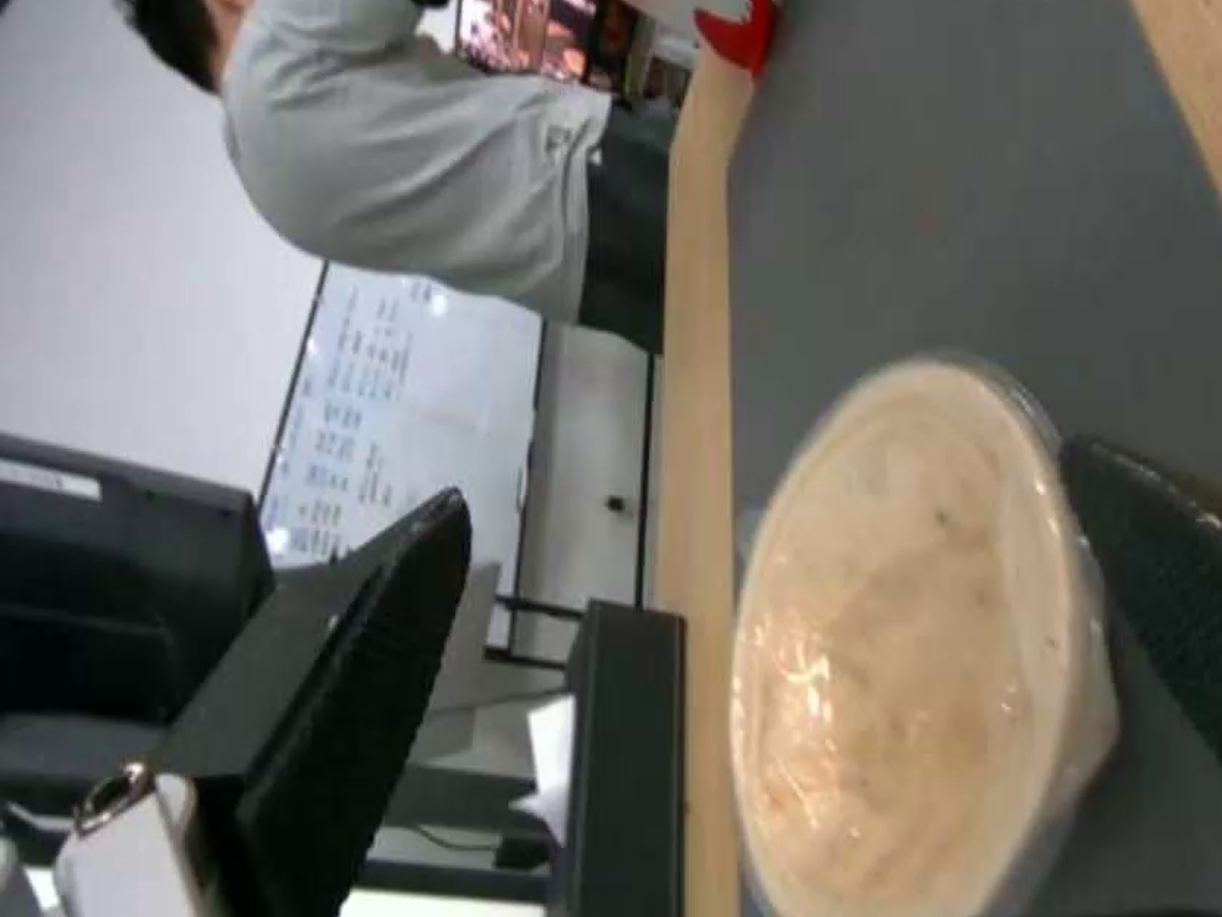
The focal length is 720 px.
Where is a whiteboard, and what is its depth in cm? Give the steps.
Location: (410, 403)
Edges: (286, 413), (529, 442)
Apparent size = sqrt((529 - 286)**2 + (442 - 413)**2) = 245 px
True size ~ 107.8 cm
Distance = focal length * true size / apparent size = 720 * 107.8 / 245 = 316.8 cm
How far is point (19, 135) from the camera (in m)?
3.069
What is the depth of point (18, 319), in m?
2.854
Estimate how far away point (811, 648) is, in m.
0.330
